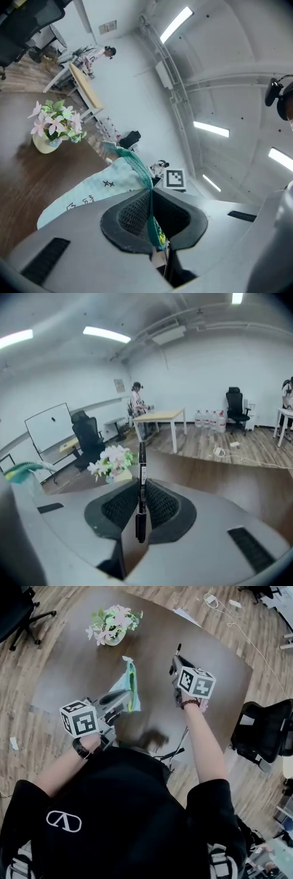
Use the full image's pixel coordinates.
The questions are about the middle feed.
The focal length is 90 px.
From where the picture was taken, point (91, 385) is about 2.28 m away.
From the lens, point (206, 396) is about 2.19 m away.
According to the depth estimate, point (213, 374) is 1.76 m from the camera.
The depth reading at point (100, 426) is 2.80 m.
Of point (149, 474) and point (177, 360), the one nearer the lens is point (149, 474).
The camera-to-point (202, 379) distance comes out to 2.02 m.
